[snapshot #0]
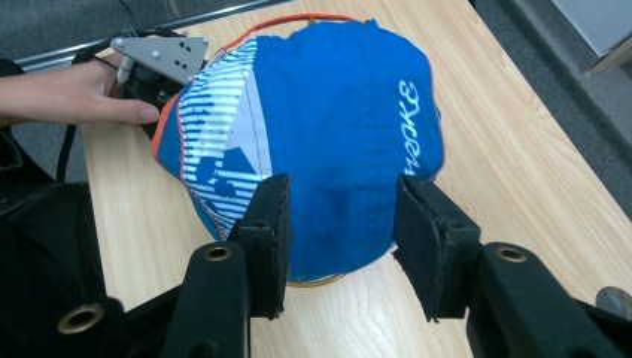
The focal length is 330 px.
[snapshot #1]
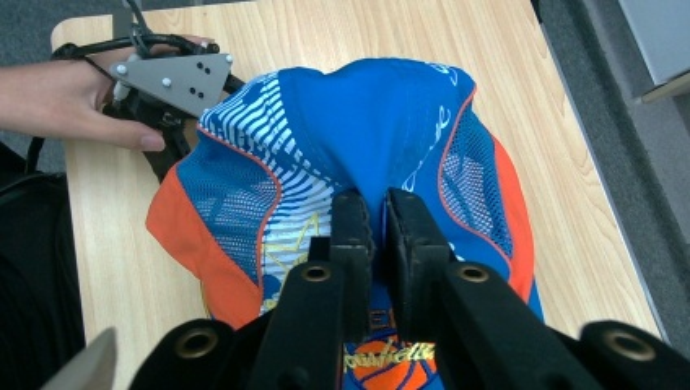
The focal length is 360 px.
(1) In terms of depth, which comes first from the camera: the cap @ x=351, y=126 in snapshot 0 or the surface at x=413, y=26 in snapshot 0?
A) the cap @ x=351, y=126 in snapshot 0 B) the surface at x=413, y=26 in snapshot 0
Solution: A)
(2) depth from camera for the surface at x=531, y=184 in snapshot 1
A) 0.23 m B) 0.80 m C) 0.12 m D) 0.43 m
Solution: D)
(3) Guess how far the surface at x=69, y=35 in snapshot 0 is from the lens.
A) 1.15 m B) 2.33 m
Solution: A)
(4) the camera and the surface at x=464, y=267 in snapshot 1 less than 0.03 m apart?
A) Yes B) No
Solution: B)
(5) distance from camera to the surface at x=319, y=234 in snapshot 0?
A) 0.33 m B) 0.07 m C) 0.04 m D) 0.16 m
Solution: D)
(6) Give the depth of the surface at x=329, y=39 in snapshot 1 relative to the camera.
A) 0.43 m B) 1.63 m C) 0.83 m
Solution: A)
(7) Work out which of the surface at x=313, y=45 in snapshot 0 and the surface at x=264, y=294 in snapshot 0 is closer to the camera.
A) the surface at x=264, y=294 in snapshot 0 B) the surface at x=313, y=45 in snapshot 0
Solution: A)
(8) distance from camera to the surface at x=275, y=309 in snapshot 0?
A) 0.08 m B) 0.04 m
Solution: A)
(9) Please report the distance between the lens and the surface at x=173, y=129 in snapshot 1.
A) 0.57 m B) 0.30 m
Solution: B)
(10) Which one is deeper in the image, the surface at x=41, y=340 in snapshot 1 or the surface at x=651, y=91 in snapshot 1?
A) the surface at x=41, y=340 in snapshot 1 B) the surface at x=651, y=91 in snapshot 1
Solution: B)
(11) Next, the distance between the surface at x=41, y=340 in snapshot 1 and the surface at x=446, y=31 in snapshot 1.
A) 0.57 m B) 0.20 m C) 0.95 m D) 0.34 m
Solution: A)
